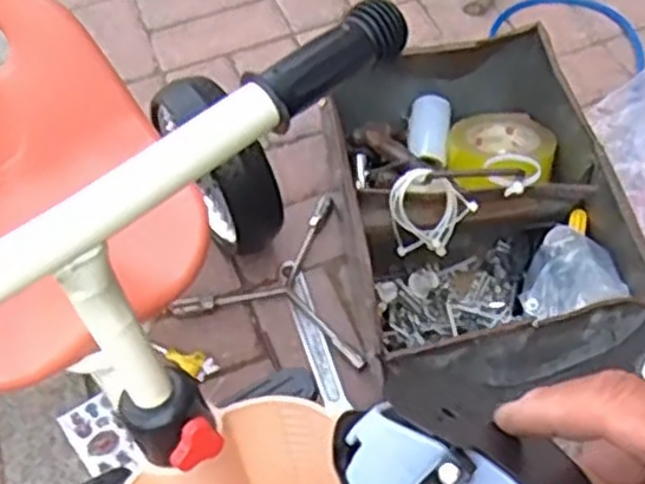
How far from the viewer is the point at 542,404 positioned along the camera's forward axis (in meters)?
0.28

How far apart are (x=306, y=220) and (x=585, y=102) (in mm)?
410

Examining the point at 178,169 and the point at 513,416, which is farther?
the point at 178,169

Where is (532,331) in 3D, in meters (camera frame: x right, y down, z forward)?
(0.187, 0.080, 0.754)

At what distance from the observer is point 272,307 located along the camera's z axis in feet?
3.16

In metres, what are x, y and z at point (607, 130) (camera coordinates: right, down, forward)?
(0.339, -0.132, 1.006)

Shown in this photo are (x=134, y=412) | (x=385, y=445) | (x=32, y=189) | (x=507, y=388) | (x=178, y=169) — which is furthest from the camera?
(x=507, y=388)

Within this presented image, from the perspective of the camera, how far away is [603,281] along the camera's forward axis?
81.7 cm

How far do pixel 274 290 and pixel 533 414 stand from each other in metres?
0.69

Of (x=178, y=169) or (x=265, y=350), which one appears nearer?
(x=178, y=169)

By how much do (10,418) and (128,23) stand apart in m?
0.59

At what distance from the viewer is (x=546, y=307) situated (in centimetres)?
84.4

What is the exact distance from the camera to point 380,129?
1.03m

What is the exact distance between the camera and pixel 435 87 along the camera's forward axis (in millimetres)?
1018

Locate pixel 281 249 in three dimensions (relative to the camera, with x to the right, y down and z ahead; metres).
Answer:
(-0.047, 0.009, 1.002)

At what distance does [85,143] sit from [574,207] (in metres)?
0.51

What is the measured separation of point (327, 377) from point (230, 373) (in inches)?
4.15

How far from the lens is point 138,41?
1198 mm

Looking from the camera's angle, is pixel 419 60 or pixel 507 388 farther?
pixel 419 60

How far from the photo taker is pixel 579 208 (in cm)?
91.3

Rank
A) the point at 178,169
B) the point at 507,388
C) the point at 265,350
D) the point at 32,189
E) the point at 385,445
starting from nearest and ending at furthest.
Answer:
the point at 385,445, the point at 178,169, the point at 32,189, the point at 507,388, the point at 265,350

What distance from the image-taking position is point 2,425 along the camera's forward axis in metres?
0.89

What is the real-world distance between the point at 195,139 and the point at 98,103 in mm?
296
